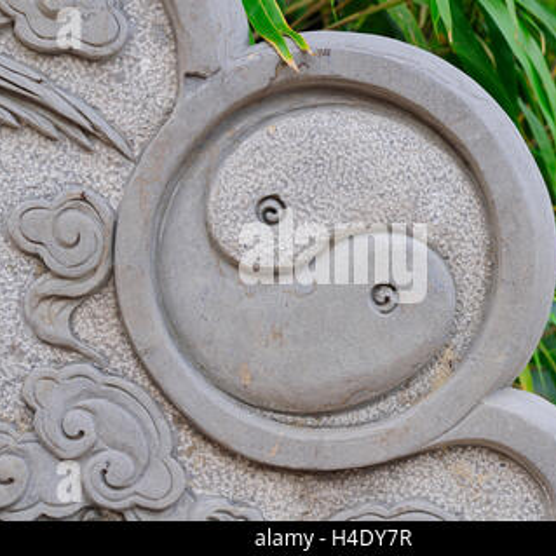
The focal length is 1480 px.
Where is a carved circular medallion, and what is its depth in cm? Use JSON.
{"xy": [352, 197], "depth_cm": 139.1}
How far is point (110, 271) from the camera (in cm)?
140.6
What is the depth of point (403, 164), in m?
1.396
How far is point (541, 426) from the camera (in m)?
1.391
